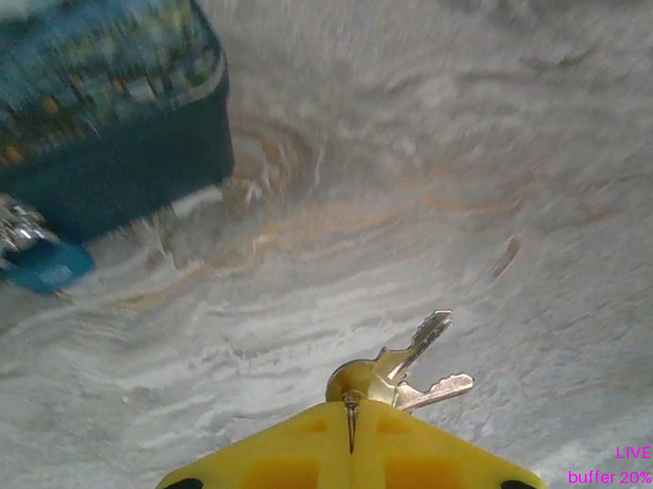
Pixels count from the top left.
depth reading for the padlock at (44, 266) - 0.18 m
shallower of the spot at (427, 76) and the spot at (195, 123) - The spot at (195, 123)
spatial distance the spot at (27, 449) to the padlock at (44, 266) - 0.07 m
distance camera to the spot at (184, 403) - 0.19 m
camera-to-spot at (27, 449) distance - 0.18 m
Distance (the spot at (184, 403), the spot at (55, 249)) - 0.08 m
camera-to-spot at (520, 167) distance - 0.24 m
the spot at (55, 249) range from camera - 0.18 m
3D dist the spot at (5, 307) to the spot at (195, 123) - 0.11 m
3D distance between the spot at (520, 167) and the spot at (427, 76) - 0.07 m
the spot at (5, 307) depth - 0.19 m
